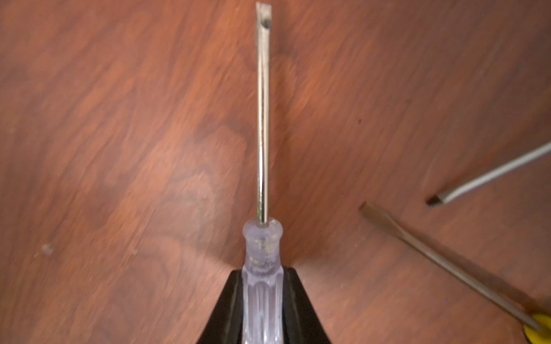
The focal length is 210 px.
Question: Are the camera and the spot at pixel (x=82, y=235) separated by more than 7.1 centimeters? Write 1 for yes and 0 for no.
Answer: 1

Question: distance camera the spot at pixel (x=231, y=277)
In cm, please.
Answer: Approximately 8.4 centimeters.

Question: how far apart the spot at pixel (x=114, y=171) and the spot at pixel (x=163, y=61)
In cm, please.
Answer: Approximately 4.9 centimeters.

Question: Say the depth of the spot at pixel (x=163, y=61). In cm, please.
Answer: Approximately 7.6 centimeters.

